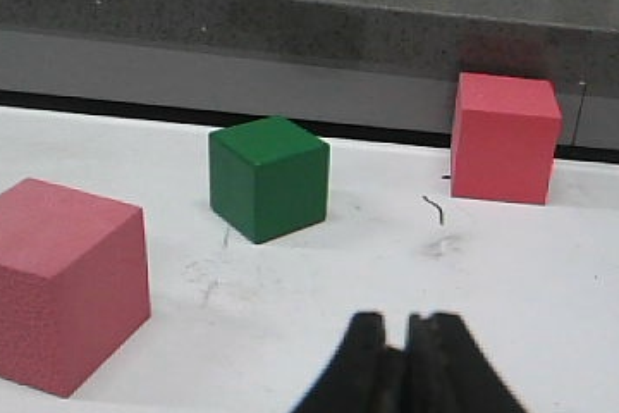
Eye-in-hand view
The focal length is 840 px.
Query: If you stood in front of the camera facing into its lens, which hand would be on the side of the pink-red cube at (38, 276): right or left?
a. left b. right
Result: b. right
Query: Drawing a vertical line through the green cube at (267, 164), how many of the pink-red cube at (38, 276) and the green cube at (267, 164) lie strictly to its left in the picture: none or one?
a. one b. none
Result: a. one
